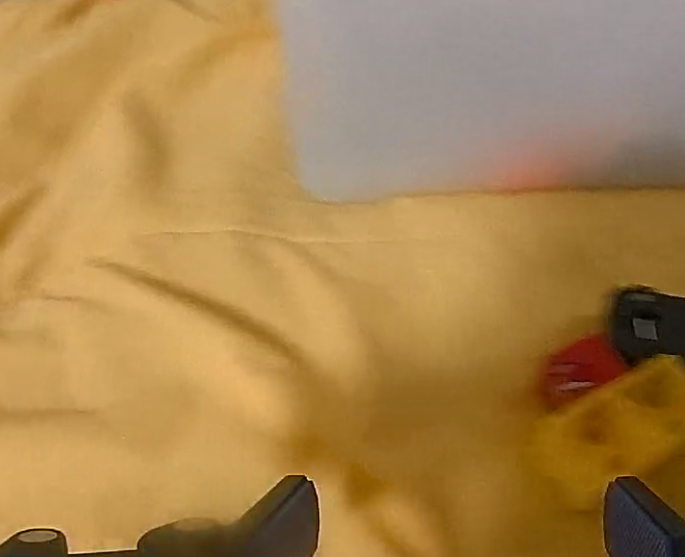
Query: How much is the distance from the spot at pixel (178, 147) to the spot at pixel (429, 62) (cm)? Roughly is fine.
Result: Roughly 12cm.
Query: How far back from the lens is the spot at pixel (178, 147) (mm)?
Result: Roughly 298mm.
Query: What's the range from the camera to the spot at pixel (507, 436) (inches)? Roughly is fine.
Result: Roughly 8in.
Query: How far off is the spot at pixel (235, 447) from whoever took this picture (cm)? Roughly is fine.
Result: Roughly 20cm.
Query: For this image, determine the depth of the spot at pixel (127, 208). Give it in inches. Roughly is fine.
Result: Roughly 11in.
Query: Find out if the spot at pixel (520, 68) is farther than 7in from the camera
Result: Yes.
